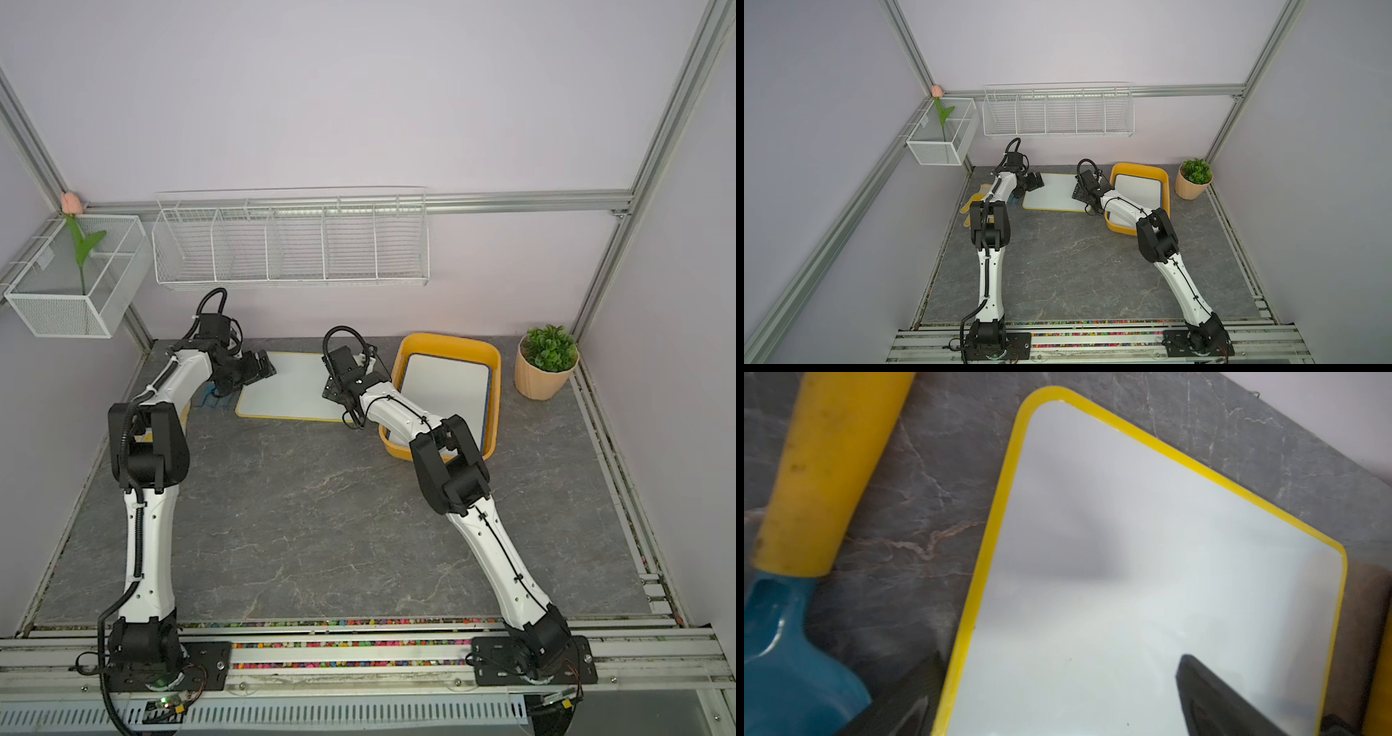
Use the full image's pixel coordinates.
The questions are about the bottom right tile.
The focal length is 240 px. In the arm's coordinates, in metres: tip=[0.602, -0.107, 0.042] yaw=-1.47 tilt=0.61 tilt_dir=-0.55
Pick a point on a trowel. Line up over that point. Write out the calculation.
Trowel: pixel (798, 546)
Where the gripper would land: (1040, 653)
Offset right in the picture ≈ -0.079 m
Offset up in the picture ≈ 0.047 m
Picture right, in the arm's axes = (cos(yaw), sin(yaw)) = (cos(-1.47), sin(-1.47)) = (0.101, -0.995)
Picture up, in the arm's axes = (-sin(yaw), cos(yaw)) = (0.995, 0.101)
Move = offset right × picture right + offset up × picture up = -0.079 × (0.101, -0.995) + 0.047 × (0.995, 0.101) = (0.039, 0.083) m
Goal = tip + move = (0.602, -0.107) + (0.039, 0.083) = (0.641, -0.024) m
Length of the move = √(0.039² + 0.083²) = 0.092 m
Lined up already (within 0.02 m)? 0.092 ≥ 0.02, so no
